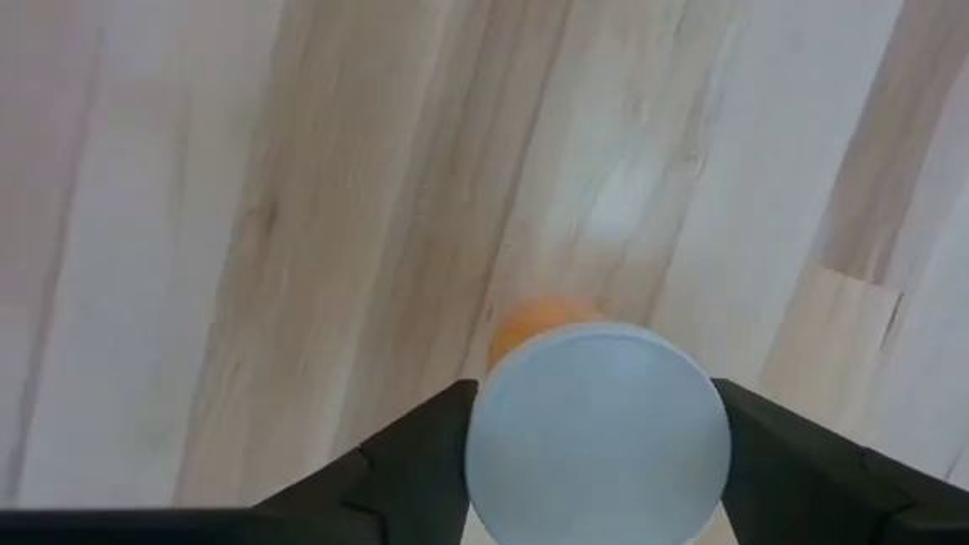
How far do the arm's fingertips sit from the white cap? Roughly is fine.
2 centimetres
